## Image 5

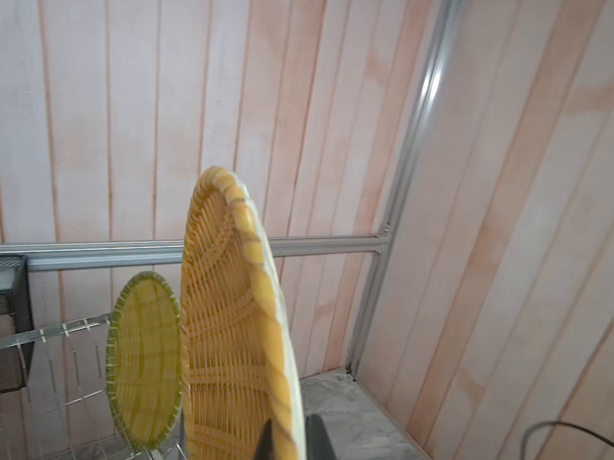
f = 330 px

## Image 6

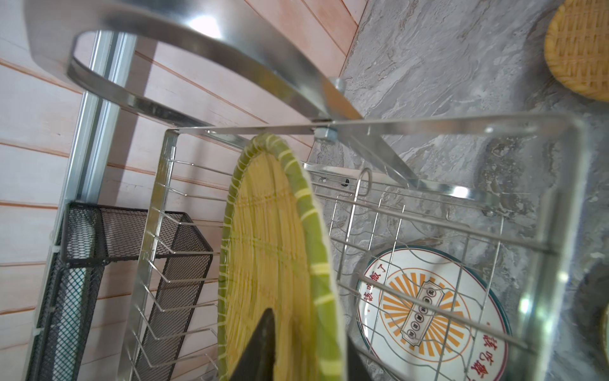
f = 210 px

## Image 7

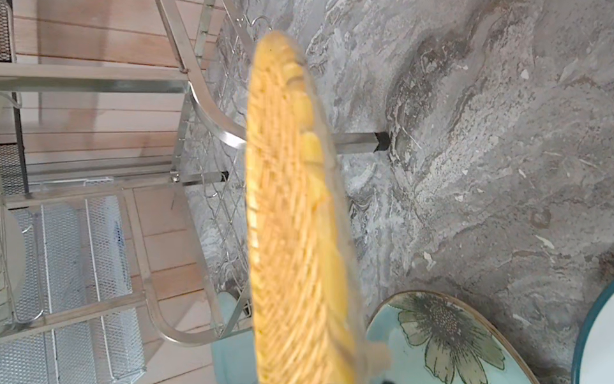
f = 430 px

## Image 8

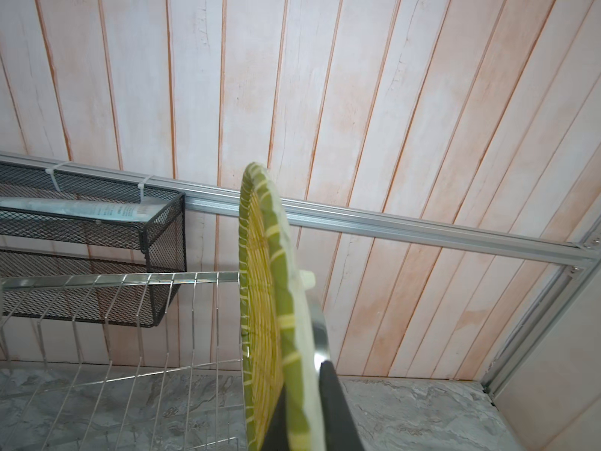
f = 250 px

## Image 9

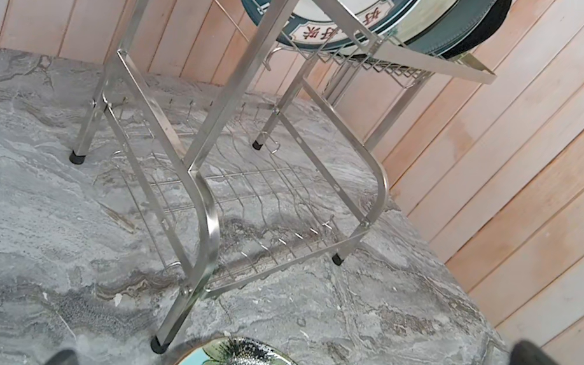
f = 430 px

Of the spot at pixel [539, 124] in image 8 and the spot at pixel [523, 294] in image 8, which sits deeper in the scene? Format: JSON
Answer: {"estimate": "spot at pixel [523, 294] in image 8"}
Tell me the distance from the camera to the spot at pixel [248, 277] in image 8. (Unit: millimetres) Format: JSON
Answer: {"estimate_mm": 194}
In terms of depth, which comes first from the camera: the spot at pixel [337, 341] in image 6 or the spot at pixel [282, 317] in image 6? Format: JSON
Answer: {"estimate": "spot at pixel [337, 341] in image 6"}
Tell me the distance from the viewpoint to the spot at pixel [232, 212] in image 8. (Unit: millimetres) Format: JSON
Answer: {"estimate_mm": 386}
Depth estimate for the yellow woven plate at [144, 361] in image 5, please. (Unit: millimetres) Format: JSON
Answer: {"estimate_mm": 374}
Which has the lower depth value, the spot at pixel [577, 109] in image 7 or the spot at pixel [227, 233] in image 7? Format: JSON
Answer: {"estimate": "spot at pixel [577, 109] in image 7"}
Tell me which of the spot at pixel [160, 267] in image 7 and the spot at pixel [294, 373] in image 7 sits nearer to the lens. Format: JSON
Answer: {"estimate": "spot at pixel [294, 373] in image 7"}
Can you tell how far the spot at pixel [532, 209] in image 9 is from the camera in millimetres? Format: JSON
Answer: {"estimate_mm": 788}
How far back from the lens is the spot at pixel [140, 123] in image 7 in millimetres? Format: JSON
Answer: {"estimate_mm": 871}
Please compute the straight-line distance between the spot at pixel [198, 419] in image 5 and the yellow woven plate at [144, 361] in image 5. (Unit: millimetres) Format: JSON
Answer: {"estimate_mm": 239}
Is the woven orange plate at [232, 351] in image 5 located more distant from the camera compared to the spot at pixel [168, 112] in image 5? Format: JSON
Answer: {"estimate": false}
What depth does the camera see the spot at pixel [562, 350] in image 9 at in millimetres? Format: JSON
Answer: {"estimate_mm": 770}
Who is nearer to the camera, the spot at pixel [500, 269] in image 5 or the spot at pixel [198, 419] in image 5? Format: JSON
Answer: {"estimate": "spot at pixel [198, 419] in image 5"}
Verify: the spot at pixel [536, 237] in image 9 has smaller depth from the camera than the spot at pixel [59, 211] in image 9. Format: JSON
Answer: {"estimate": false}
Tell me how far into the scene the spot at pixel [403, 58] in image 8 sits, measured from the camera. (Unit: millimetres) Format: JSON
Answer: {"estimate_mm": 346}
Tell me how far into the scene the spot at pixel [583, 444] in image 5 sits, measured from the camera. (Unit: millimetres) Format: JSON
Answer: {"estimate_mm": 559}
